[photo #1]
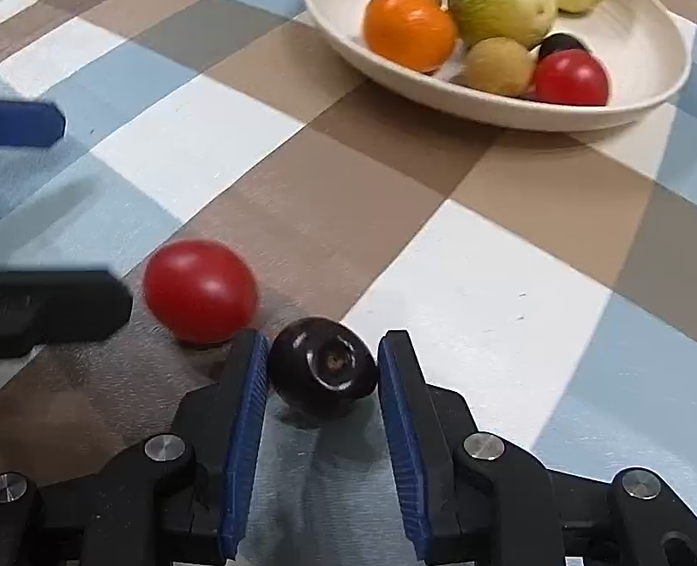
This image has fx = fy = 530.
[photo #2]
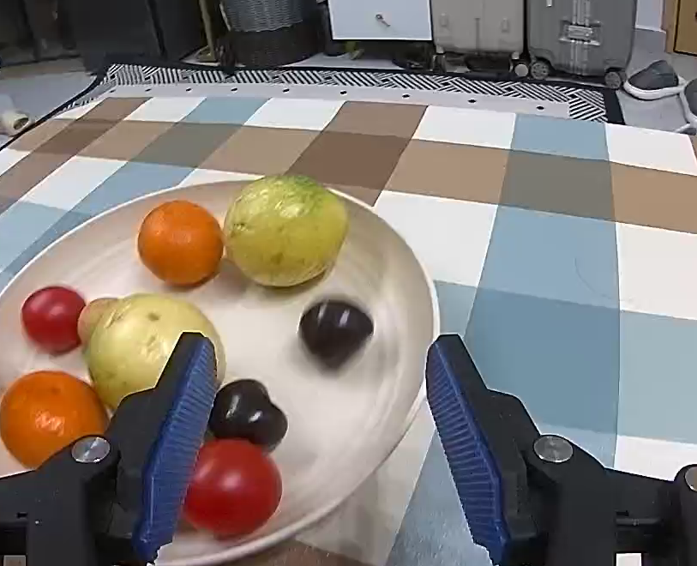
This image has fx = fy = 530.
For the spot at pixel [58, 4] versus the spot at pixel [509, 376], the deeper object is the spot at pixel [58, 4].
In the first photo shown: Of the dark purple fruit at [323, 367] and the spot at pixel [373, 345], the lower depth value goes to the dark purple fruit at [323, 367].
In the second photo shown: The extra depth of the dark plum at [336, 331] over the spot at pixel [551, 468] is 127mm.
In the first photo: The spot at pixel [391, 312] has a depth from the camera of 164mm.
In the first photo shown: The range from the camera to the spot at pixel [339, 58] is 243mm.
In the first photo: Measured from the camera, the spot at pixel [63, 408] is 142mm away.
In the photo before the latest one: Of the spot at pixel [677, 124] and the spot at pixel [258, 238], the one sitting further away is the spot at pixel [677, 124].
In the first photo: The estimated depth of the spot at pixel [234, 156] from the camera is 203mm.
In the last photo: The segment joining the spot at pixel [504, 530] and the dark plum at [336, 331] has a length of 137mm.
